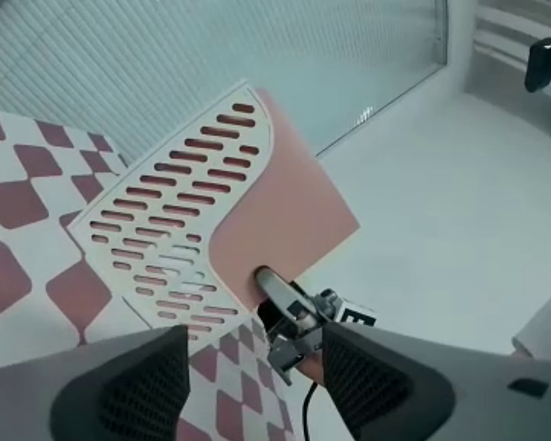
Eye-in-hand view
- From where the camera stands, is the file holder at pixel column 177, row 226 or the spot at pixel column 440, row 93 closer?
- The file holder at pixel column 177, row 226
- Compute the depth difference, the spot at pixel column 330, row 127 minus the spot at pixel column 41, row 238. Give it in inches.
- Approximately 30.4 in
- Is the spot at pixel column 275, row 383 nearer to the point the photo was taken from than the spot at pixel column 60, row 139? Answer yes or no.
- No
